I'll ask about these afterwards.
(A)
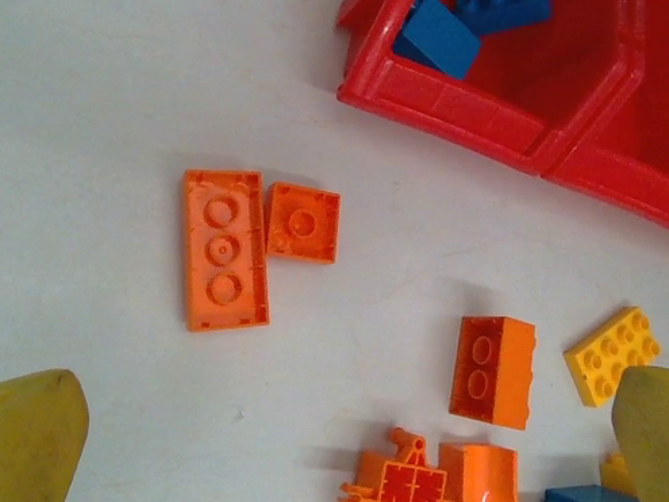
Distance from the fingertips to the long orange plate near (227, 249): 13.6 centimeters.
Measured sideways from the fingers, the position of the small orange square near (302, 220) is 2.0 centimeters to the left.
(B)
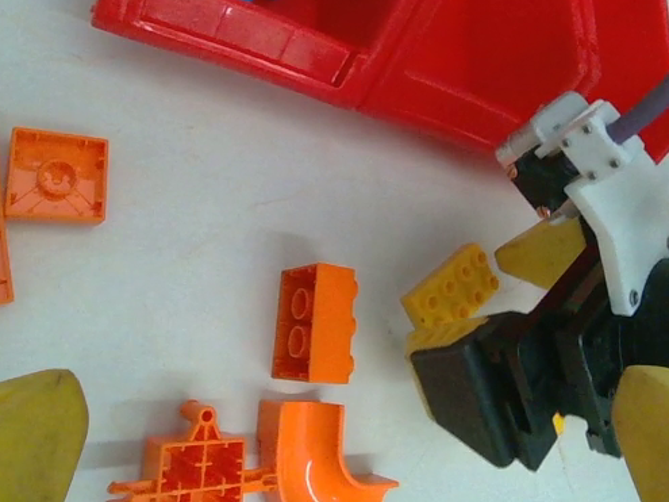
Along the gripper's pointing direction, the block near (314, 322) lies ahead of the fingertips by 10.2 centimeters.
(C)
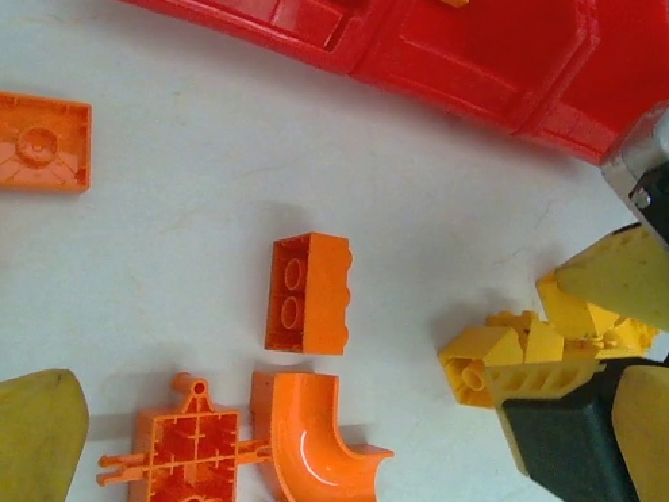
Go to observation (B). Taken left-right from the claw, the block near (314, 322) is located 1.3 centimeters to the left.
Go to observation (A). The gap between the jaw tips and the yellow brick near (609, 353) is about 25.6 centimeters.
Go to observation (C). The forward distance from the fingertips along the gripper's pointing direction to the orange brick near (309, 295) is 10.3 centimeters.
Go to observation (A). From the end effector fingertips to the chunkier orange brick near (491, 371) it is 17.0 centimeters.
